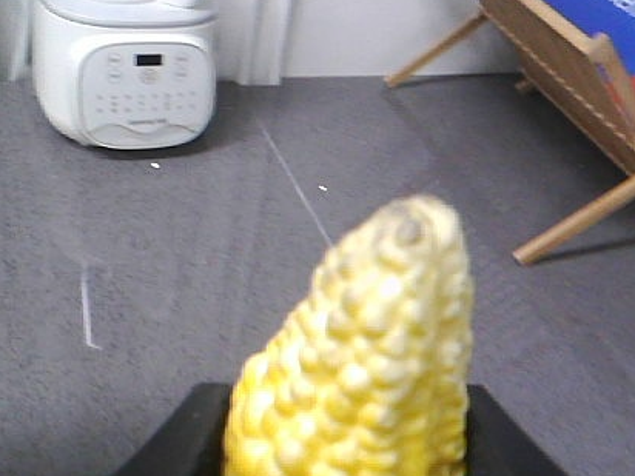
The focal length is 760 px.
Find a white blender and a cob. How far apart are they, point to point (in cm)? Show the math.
White blender: at (124, 16), depth ≈ 80.7 cm
Cob: at (344, 444), depth ≈ 9.1 cm
Difference across the image ≈ 35.8 cm
Depth difference = 80.7 - 9.1 = 71.6 cm
Straight-line distance = sqrt(difference across the image^2 + depth difference^2) = sqrt(35.8^2 + 71.6^2) = 80.1 cm
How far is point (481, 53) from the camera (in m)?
1.251
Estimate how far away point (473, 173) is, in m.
1.018
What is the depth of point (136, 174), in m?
0.874
